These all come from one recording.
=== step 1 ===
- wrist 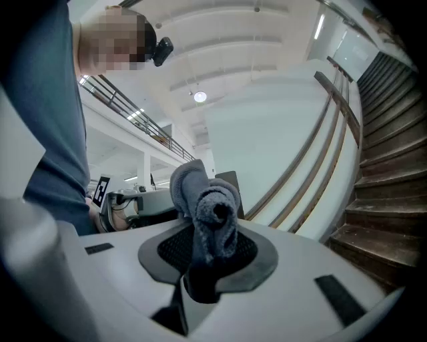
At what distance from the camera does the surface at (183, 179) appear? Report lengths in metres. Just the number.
0.10

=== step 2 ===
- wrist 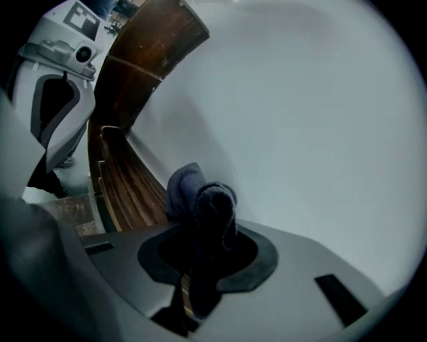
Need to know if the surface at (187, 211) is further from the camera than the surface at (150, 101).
No.

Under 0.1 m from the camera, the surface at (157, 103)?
No.

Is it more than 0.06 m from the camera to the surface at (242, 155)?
Yes.

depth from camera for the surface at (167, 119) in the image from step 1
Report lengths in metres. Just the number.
4.34

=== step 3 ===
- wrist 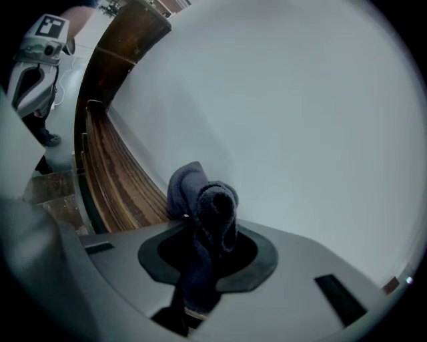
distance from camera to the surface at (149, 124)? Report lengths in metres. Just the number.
0.16

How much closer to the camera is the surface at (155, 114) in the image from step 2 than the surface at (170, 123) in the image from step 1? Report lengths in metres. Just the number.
4.39

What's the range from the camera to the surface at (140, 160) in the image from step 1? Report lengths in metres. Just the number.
2.10

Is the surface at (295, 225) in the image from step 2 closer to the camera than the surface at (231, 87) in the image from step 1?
Yes.

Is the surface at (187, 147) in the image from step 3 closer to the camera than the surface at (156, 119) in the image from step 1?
Yes.

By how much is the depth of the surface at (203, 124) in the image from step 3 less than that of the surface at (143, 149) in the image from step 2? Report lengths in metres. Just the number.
0.09

